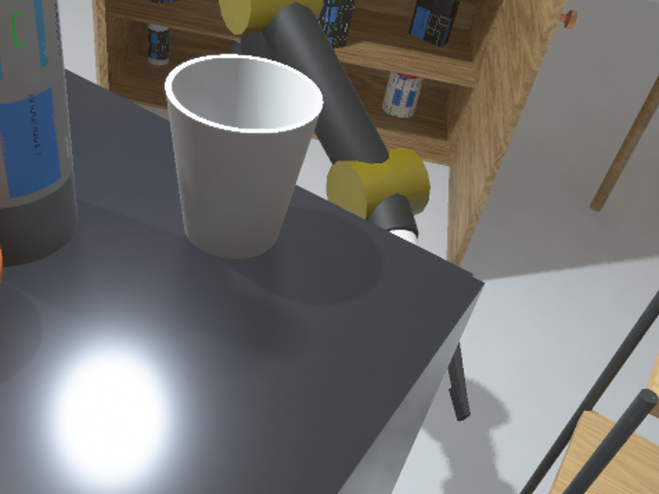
depth at the cup at pixel (238, 163): 0.344 m
the surface at (324, 467) depth estimate: 0.304 m
point-to-point distance the surface at (519, 403)–the cup at pixel (238, 163): 0.949 m
depth order the surface at (421, 97) vs the surface at (494, 482) - farther: the surface at (421, 97)
the surface at (519, 403) rearward offset from the surface at (411, 292): 0.763 m
nearest pick (the surface at (324, 219), the surface at (248, 47)): the surface at (324, 219)
